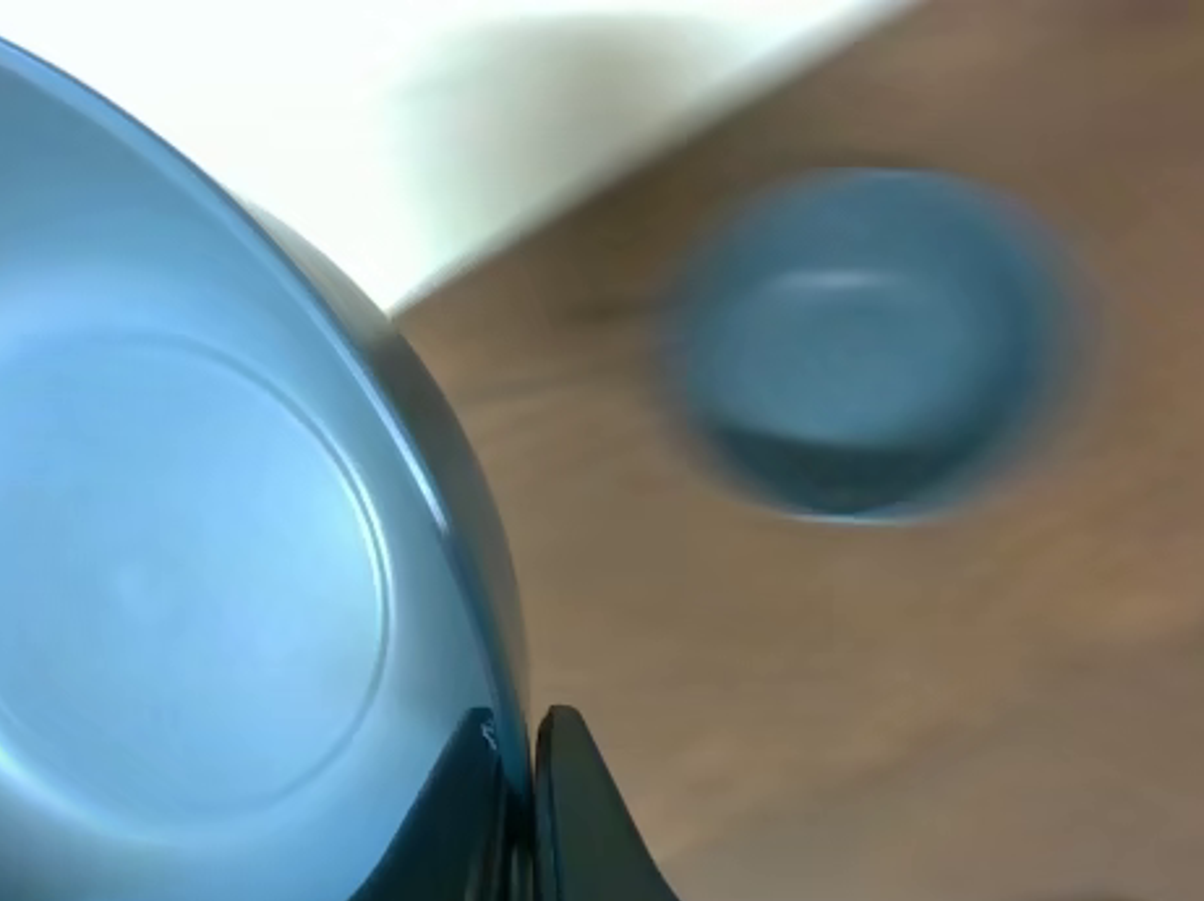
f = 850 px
Looking at the blue bowl at pixel column 871, row 351, how wide is it? Approximately 6.8 inches.
